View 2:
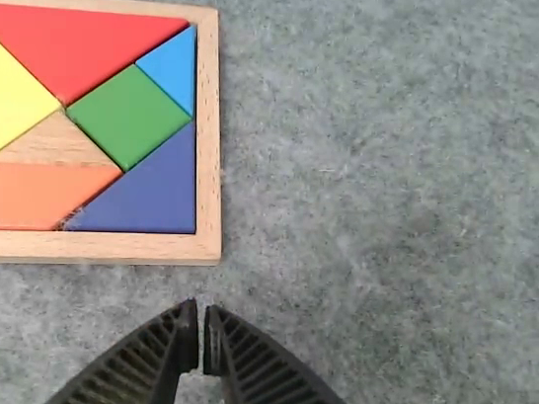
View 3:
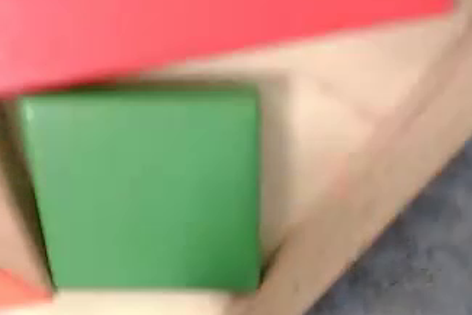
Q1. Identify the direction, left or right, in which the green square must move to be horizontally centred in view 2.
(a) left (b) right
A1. (b)

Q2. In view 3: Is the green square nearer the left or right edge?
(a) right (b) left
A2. (b)

